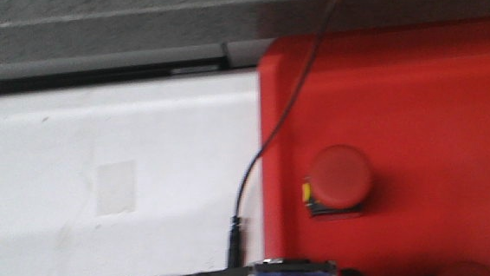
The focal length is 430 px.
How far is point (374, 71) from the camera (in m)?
0.340
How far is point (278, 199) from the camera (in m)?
0.294
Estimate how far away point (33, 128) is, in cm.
35.8
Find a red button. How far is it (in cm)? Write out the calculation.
Location: (341, 178)
Opposite edges: (329, 147), (351, 206)
Apparent span = sqrt((351 - 329)^2 + (206 - 147)^2) = 63 px
Actual span ≈ 3.7 cm
Depth = focal length * actual span / apparent span = 430 * 3.7 / 63 = 25.3 cm
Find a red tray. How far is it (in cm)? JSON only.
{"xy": [445, 104], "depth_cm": 33.4}
